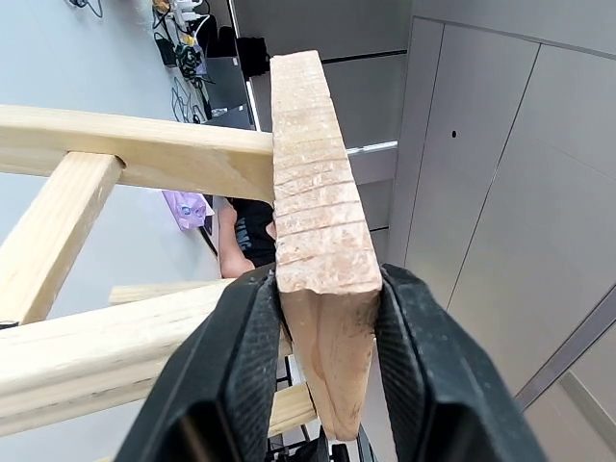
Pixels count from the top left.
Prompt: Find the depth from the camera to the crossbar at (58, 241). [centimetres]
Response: Roughly 10.8 centimetres.

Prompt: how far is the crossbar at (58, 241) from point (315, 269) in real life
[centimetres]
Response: Close to 10.0 centimetres.

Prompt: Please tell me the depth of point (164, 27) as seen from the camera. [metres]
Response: 0.981 metres from the camera.

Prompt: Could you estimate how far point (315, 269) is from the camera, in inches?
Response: Roughly 3.1 inches.

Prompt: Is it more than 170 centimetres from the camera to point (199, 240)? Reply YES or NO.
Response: NO.

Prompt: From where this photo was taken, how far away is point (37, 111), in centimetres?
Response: It's about 12.8 centimetres away.

